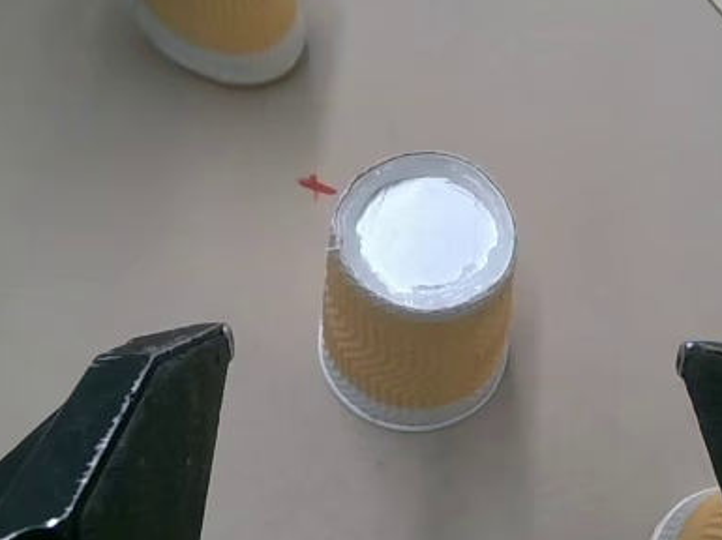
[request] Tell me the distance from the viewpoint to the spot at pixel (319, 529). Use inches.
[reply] 10.2 in
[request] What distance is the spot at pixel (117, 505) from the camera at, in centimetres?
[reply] 6.3 cm
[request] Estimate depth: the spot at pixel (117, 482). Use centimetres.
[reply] 6.3 cm
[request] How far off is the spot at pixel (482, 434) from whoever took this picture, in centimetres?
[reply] 27.3 cm
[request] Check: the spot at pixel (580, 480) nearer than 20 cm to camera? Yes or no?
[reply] No
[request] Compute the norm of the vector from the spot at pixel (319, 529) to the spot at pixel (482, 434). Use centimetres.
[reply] 7.0 cm
